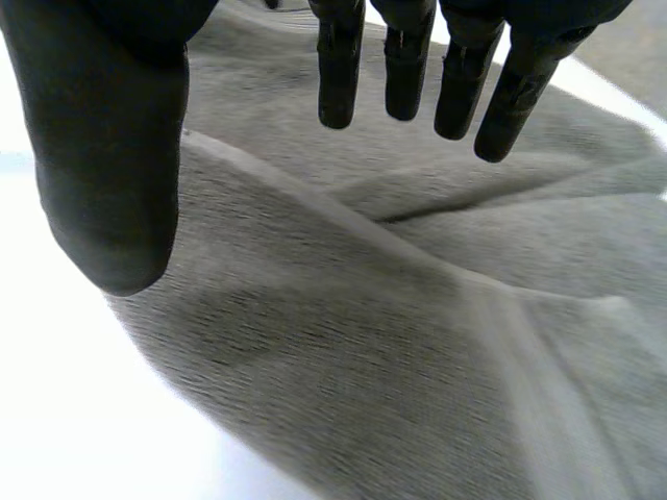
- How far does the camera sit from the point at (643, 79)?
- approx. 24.8 inches
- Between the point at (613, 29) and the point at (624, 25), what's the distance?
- approx. 0.6 inches
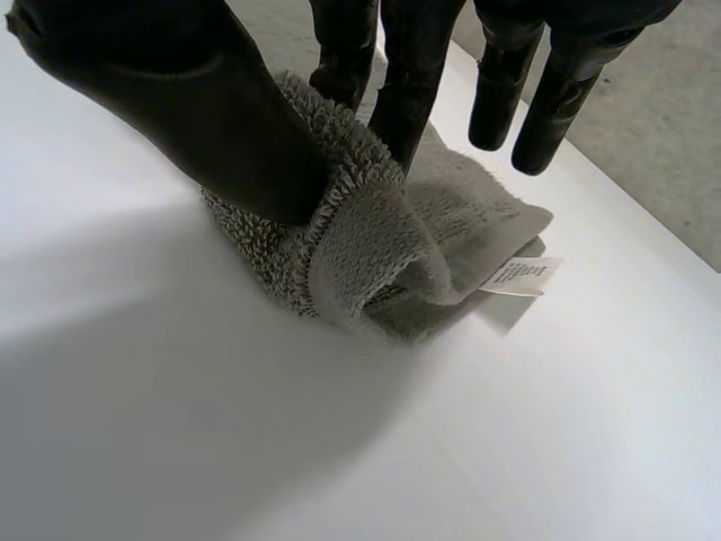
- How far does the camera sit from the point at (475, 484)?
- approx. 9.7 inches
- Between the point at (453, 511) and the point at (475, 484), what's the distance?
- approx. 0.9 inches
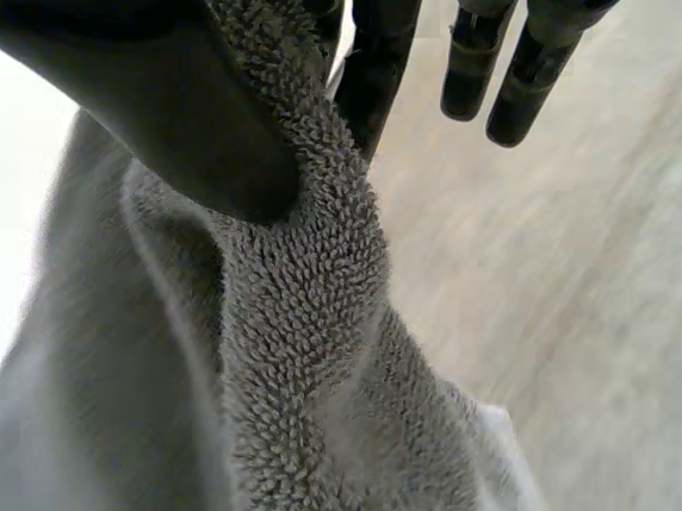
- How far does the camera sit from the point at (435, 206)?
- approx. 28.5 inches
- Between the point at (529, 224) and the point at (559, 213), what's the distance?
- approx. 1.5 inches
